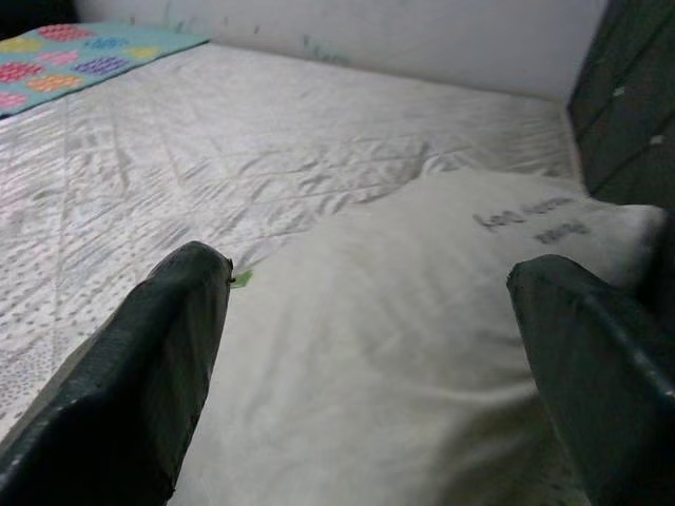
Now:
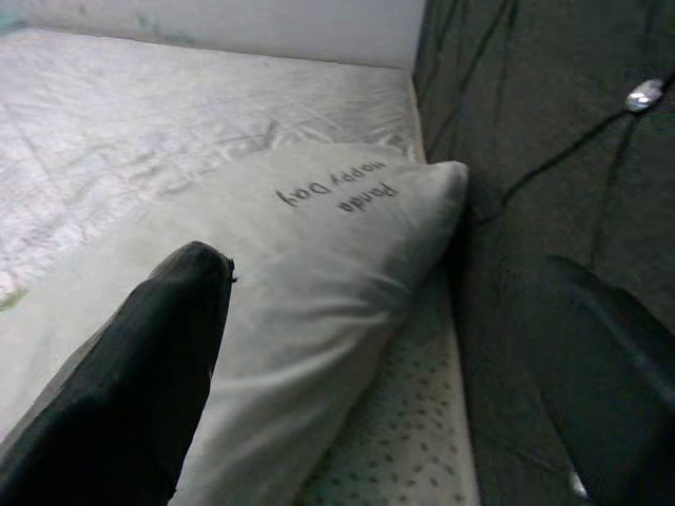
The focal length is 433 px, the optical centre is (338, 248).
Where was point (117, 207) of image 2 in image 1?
[289, 209]
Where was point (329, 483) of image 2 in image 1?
out of view
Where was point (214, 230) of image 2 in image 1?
[423, 245]
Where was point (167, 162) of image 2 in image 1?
[329, 173]
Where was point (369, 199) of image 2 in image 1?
[563, 234]
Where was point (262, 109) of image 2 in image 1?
[416, 131]
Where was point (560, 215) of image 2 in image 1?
out of view
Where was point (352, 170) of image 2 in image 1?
[542, 202]
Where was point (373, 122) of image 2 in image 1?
[528, 154]
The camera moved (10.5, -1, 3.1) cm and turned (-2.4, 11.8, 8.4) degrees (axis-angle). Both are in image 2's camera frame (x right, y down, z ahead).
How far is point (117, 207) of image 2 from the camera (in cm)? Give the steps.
Match in image 1: (289, 209)
Lens distortion: small
With the camera's turn undone = (289, 209) rotated by (2.4, -11.8, -8.4) degrees = (188, 203)
Disparity in x = 188 - 117 = 71 px
Pixels from centre = 188 - 338 = -150 px
Depth = (focal length × move right - pixels from centre × move ahead) / disparity = (433 × 10.5 - (-150) × 3.1) / 71 = (4546.5 - (-465)) / 71 = 5011.5 / 71 = 70.6 cm
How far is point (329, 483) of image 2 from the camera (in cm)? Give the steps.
Match in image 1: out of view, so can't triangulate
Depth by eye ≈ 39.7 cm
